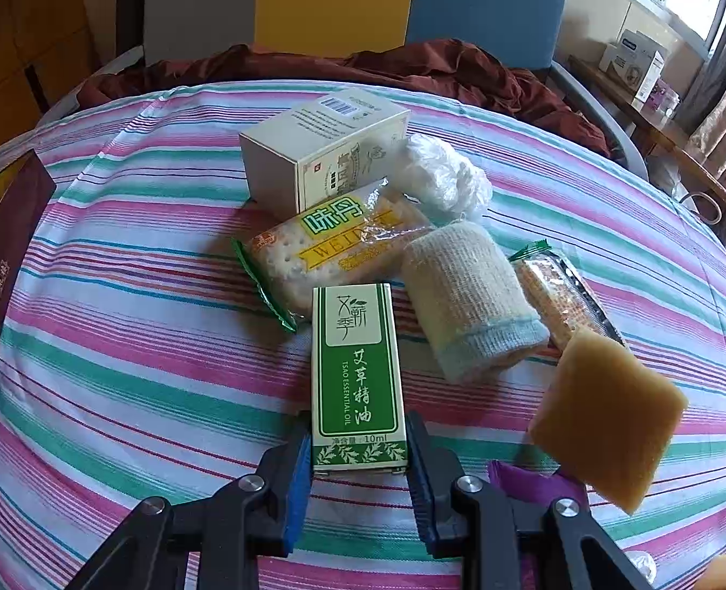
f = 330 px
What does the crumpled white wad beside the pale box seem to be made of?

Thin plastic

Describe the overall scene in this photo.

A gripper is reaching over a table covered with a colourful striped cloth, with a small green and white box between its jaws. Around it are packaged snacks, a rolled knitted item, a tan block, a crumpled plastic bag and a pale box. Chairs and a side surface with more items are visible in the background.

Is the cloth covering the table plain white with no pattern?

No, it isn't.

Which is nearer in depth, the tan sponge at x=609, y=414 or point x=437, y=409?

the tan sponge at x=609, y=414

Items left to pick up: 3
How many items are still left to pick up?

There are 3 items left to pick up.

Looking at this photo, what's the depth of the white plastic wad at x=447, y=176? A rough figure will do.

0.18 m

